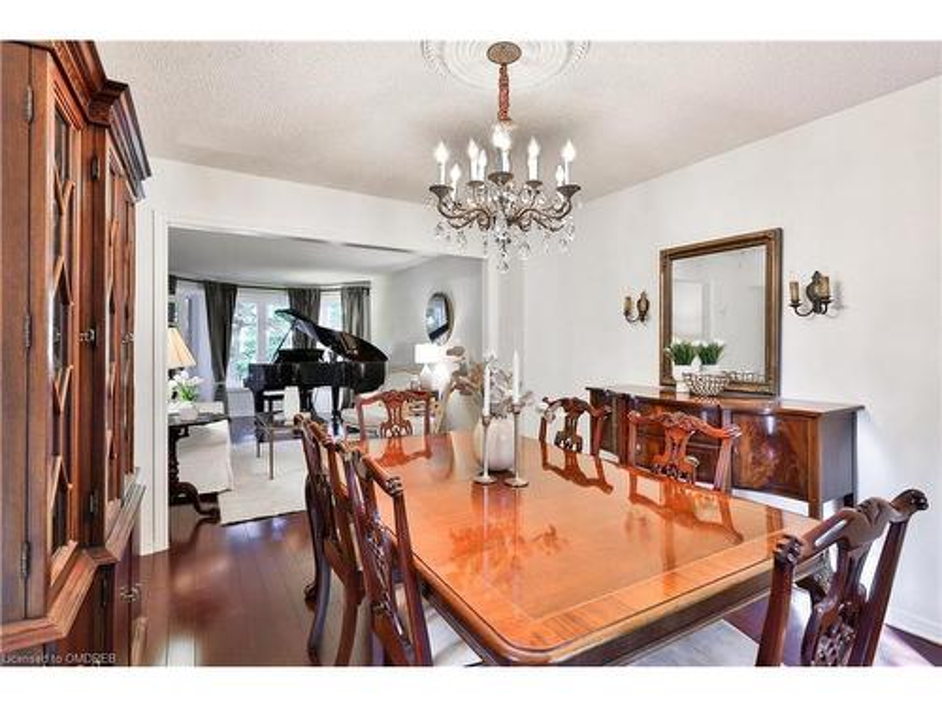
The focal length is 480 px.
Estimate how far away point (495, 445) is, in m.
1.906
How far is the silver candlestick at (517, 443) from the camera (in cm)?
180.5
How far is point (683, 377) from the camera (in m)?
2.930
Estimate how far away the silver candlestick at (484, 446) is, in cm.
182.9
